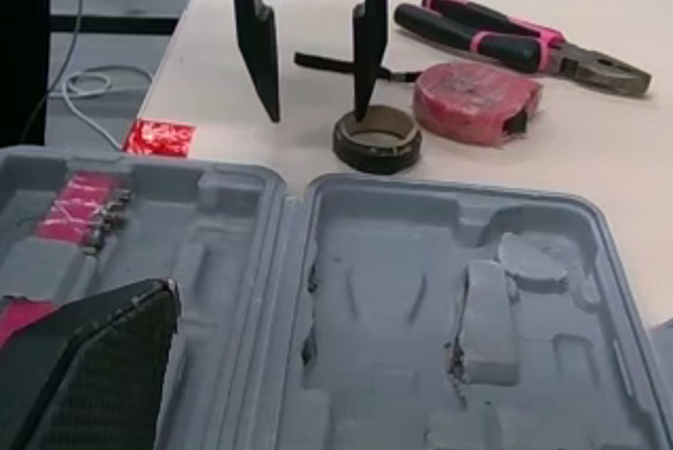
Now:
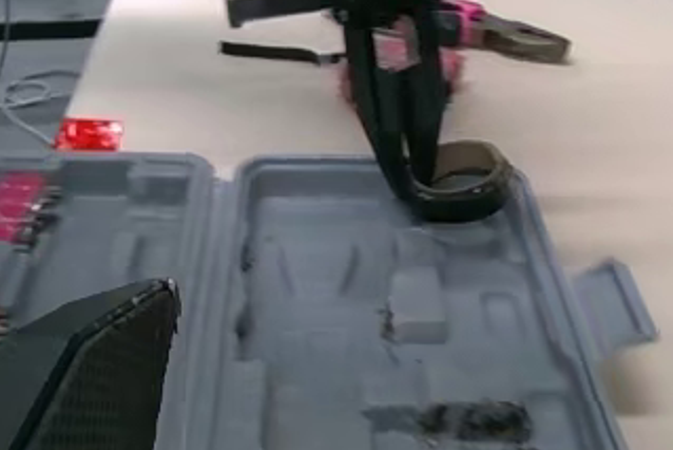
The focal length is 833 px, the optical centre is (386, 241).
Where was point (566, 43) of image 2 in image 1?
[647, 77]
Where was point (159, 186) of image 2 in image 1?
[229, 198]
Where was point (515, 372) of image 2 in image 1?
[589, 424]
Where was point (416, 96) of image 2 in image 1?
moved
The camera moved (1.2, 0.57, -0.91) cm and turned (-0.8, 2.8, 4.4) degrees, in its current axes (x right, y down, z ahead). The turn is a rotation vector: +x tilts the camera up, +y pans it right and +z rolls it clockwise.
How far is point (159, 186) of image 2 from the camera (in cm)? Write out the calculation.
In image 1: (229, 198)
Lens distortion: small
Without the rotation = (229, 198) rotated by (0.8, -2.8, -4.4) degrees = (183, 200)
Parallax in x = 183 − 159 = 24 px
Pixels from centre = 183 − 386 = -203 px
Depth = (focal length × move right − pixels from centre × move ahead) / parallax = (833 × 1.2 − (-203) × (-0.91)) / 24 = (999.6 − 184.73) / 24 = 814.87 / 24 = 34.0 cm
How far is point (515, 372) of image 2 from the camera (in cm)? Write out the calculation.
In image 1: (589, 424)
Lens distortion: small
Without the rotation = (589, 424) rotated by (0.8, -2.8, -4.4) degrees = (559, 396)
Parallax in x = 559 − 515 = 44 px
Pixels from centre = 559 − 386 = 173 px
Depth = (focal length × move right − pixels from centre × move ahead) / parallax = (833 × 1.2 − 173 × (-0.91)) / 44 = (999.6 − (-157.43)) / 44 = 1157.03 / 44 = 26.3 cm
